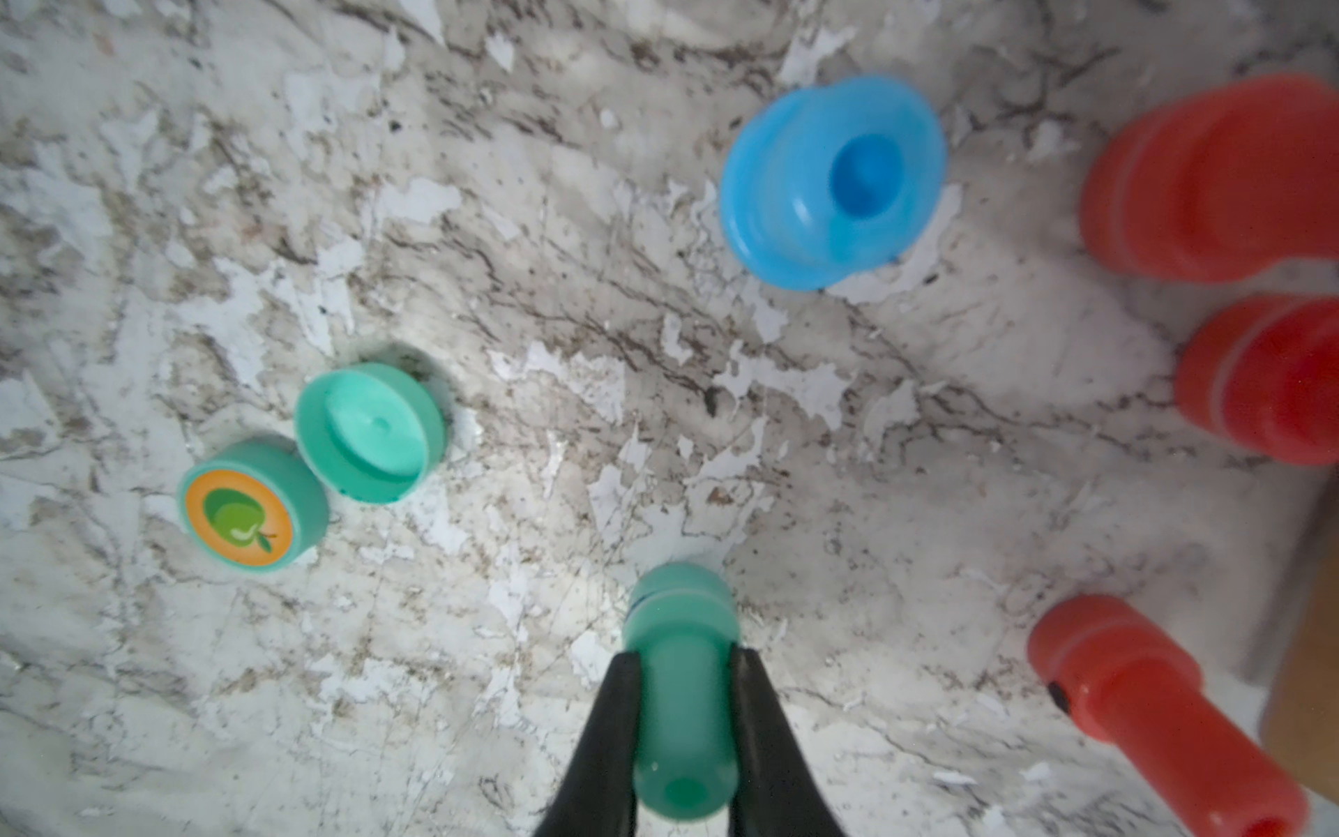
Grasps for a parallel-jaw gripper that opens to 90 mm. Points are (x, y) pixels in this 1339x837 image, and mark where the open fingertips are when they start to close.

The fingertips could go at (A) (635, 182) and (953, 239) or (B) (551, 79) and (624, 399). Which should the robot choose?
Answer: A

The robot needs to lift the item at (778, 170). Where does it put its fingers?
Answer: [[774, 8], [817, 353]]

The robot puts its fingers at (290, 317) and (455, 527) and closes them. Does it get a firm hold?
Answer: Yes

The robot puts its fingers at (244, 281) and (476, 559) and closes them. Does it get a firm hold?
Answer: Yes

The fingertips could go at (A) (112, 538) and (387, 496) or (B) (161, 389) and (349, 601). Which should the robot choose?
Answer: B

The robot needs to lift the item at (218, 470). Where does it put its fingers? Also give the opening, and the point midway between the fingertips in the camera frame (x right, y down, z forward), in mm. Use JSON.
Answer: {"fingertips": [[174, 409], [339, 588]], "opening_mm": 48, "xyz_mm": [-91, 18, 103]}

